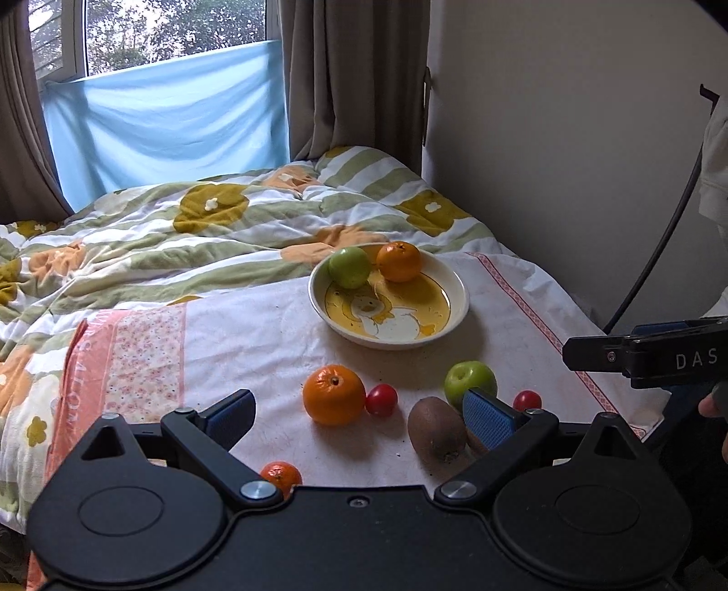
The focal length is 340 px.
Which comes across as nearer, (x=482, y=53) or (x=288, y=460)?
(x=288, y=460)

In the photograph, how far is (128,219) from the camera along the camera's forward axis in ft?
3.10

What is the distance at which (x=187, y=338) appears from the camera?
1.256 ft

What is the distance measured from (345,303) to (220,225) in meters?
0.64

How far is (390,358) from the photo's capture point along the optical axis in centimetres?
37.4

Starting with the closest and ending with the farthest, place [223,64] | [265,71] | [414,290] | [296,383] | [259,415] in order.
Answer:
[259,415] < [296,383] < [414,290] < [223,64] < [265,71]

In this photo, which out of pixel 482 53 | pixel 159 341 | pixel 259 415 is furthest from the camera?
pixel 482 53

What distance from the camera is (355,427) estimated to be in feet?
1.02

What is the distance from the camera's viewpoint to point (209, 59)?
1038 millimetres

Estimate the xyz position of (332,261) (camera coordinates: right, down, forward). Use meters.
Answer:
(-0.034, -0.069, 0.432)

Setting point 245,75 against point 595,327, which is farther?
point 245,75

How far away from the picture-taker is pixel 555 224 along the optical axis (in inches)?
34.79

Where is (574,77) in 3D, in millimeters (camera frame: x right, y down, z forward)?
(595, -659, 615)

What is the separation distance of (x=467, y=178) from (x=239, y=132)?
3.355 ft

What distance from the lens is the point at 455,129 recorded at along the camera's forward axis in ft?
3.91

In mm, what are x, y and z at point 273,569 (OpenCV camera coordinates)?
(-13, 40, 41)

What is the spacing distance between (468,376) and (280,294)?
269 mm

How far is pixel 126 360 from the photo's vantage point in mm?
349

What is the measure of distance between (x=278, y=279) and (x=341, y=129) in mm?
774

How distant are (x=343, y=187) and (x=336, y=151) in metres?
0.20

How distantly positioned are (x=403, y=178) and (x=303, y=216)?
42.4cm

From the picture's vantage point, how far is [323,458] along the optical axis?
0.29m
